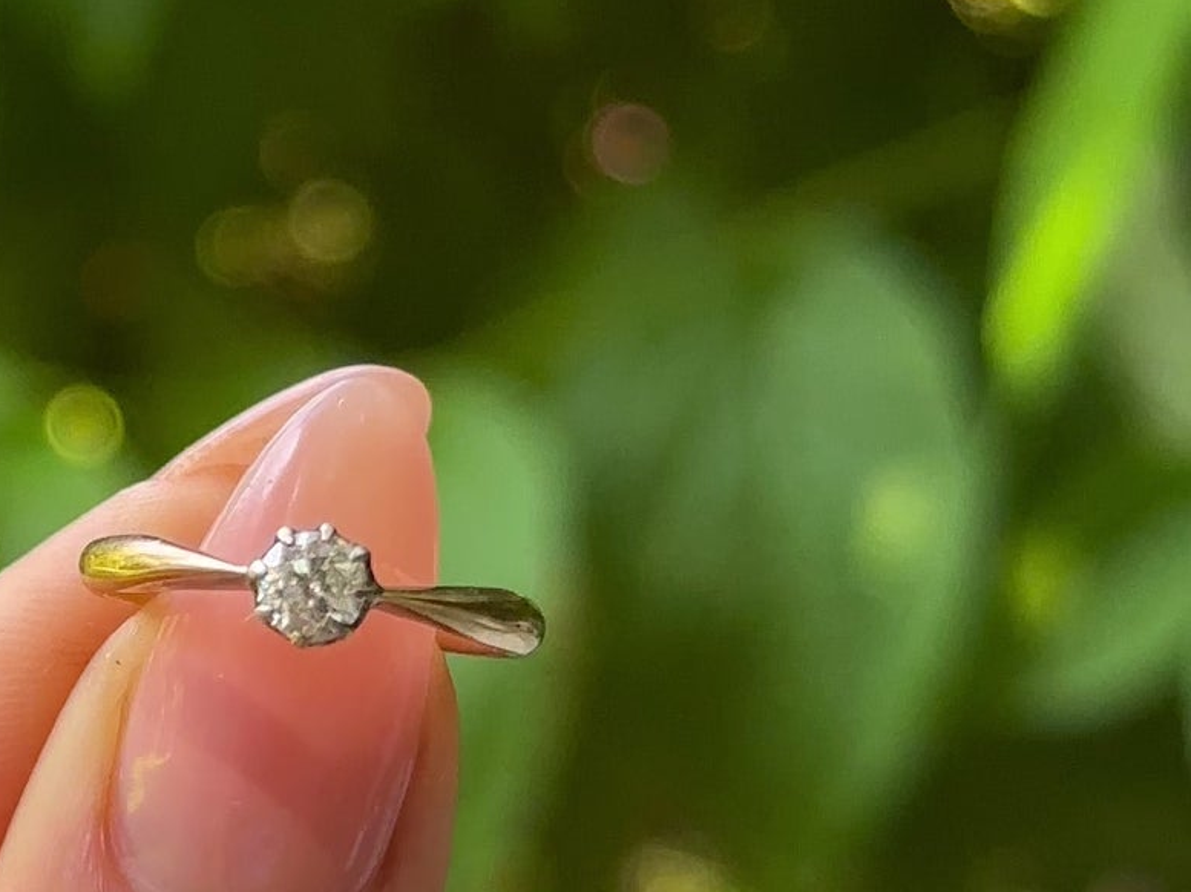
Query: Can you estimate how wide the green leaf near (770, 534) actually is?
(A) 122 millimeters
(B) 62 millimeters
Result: B
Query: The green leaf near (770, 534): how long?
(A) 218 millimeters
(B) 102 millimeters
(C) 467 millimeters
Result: B
